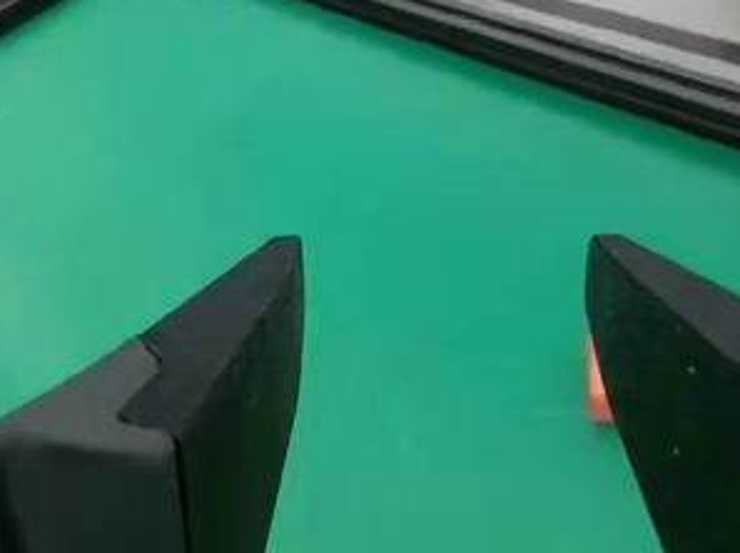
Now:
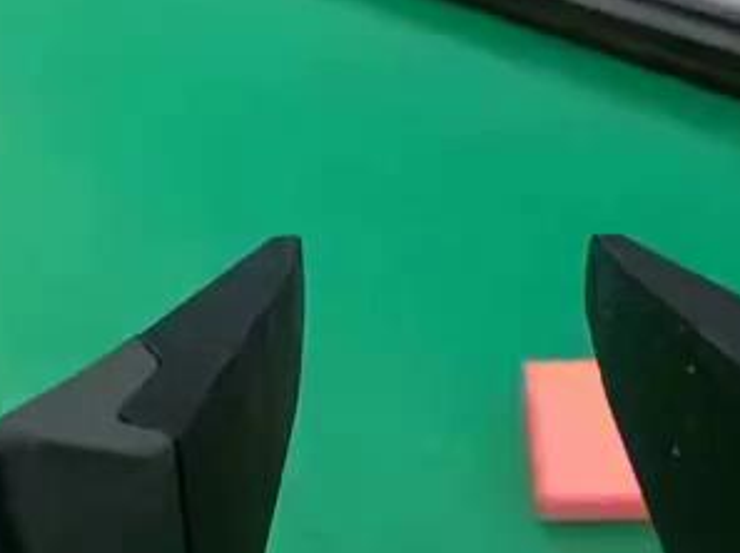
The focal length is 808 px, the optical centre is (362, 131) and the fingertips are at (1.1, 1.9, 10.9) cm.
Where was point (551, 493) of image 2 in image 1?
[598, 408]
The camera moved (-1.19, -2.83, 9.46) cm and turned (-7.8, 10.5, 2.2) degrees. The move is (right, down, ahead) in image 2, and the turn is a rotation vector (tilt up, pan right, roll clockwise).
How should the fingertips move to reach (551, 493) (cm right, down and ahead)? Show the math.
Match in image 1: (598, 408)
Lens distortion: small
Corrected for the turn = (598, 408) rotated by (7.8, -10.5, -2.2) degrees = (446, 276)
Parallax in y = 276 - 493 = -217 px
Pixels from centre = 276 - 131 = 145 px
Depth = (focal length × move down - pixels from centre × move ahead) / parallax = (808 × (-2.83) - 145 × 9.46) / (-217) = (-2286.64 - 1371.7) / (-217) = -3658.34 / (-217) = 16.9 cm
Right of the camera = (x - centre x) × depth / focal length = (551 - 362) × 16.9 / 808 = 4.0 cm
Down from the camera = (y - centre y) × depth / focal length = (493 - 131) × 16.9 / 808 = 7.6 cm
Offset = (right, down, depth) - fingertips = (4.0, 7.6, 16.9) - (1.1, 1.9, 10.9) = (2.9, 5.7, 6.0) cm
Between the fingers? no
